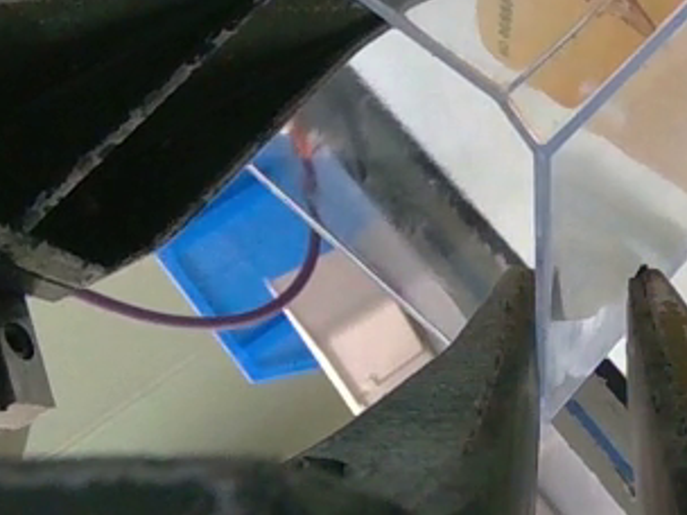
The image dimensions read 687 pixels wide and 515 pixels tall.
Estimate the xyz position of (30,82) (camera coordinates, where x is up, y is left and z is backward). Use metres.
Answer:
(0.023, 0.039, -0.137)

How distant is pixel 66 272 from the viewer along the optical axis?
15.4 centimetres

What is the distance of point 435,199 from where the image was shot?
40.8cm

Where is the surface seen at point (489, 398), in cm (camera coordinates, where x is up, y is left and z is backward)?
(-1.3, -1.4, -9.1)

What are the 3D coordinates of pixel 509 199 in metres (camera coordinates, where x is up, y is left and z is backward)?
(0.020, -0.057, -0.333)

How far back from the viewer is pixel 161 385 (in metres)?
1.798

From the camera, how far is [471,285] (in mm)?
439

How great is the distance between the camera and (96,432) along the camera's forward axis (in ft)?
5.842

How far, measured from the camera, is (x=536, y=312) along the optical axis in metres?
0.122

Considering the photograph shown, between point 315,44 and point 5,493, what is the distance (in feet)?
0.399

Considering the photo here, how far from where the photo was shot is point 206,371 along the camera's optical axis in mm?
1831

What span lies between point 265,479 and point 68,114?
0.374ft

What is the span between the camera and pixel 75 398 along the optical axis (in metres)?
1.742

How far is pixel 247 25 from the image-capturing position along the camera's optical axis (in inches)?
5.58
